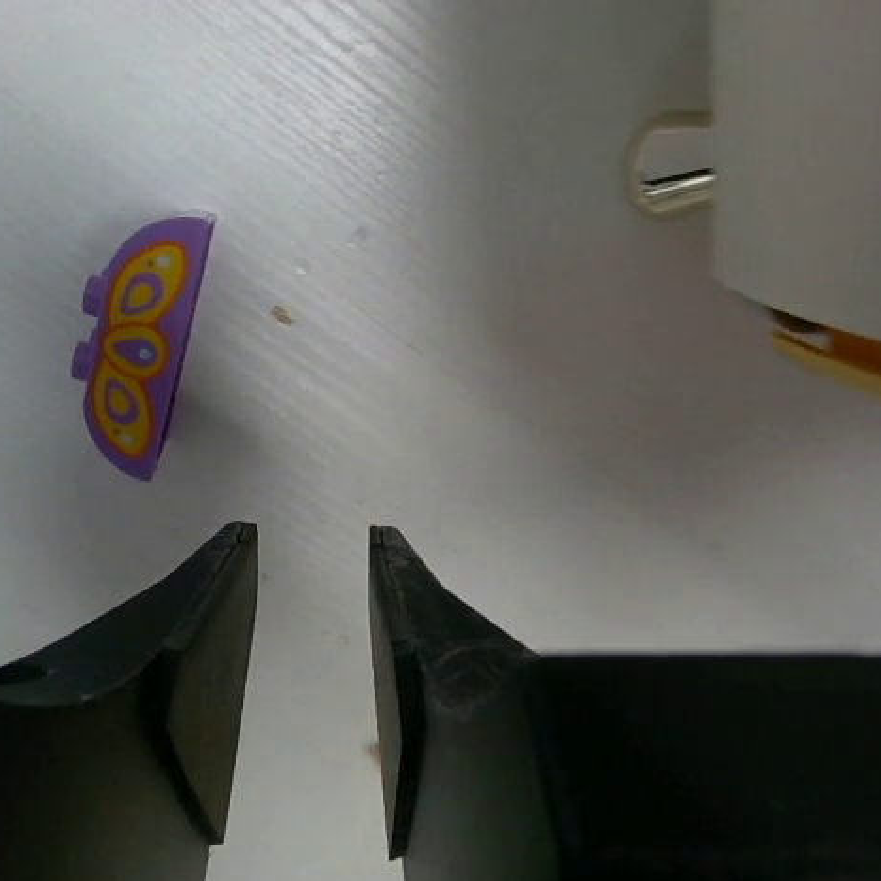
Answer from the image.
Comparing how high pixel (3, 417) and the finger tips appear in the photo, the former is higher.
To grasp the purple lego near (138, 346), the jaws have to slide left.
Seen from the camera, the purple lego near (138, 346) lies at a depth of 16.7 cm.
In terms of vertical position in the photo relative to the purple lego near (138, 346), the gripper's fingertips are further down.
